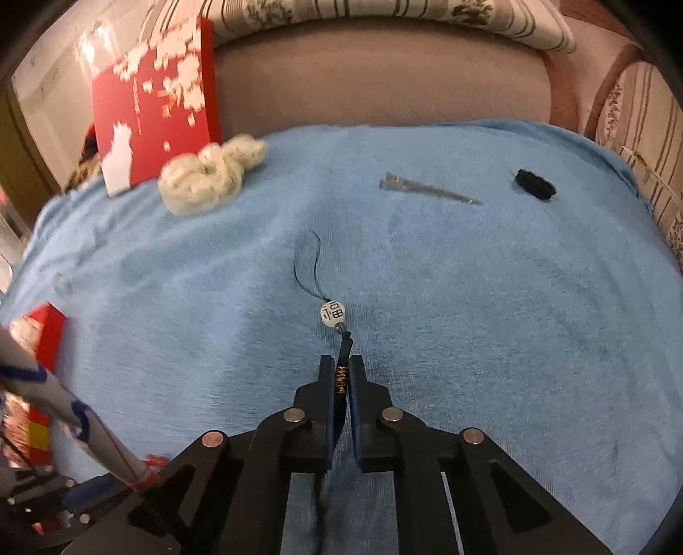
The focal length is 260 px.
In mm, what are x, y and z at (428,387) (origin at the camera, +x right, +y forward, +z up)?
(45, 118, -46)

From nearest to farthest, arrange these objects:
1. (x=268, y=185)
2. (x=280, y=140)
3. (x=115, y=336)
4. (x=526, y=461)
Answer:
(x=526, y=461) → (x=115, y=336) → (x=268, y=185) → (x=280, y=140)

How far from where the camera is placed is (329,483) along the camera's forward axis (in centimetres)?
9.8

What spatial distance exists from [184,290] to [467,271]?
19.1 cm

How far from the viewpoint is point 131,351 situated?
0.464ft

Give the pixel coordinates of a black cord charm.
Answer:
(333, 314)

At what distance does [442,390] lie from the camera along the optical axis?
11.7 centimetres

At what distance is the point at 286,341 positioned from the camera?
13.5cm

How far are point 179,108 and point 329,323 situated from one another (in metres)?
0.339

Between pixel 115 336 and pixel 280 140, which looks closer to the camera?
pixel 115 336

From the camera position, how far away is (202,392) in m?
0.125

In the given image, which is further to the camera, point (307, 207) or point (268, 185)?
point (268, 185)

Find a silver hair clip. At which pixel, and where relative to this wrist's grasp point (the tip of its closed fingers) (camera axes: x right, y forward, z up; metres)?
[427,188], offset (0.074, 0.067, 0.125)

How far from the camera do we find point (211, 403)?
0.122m

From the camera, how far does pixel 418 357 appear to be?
0.416ft

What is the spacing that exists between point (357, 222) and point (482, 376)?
128mm

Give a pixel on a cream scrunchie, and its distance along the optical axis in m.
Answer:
(211,175), 0.215 m

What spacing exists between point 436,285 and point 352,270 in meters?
0.051

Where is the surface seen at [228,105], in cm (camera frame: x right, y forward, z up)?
(-16.8, 30.3, 29.4)

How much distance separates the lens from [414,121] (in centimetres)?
31.8

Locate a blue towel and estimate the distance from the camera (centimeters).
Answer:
[490, 299], 13.8 centimeters
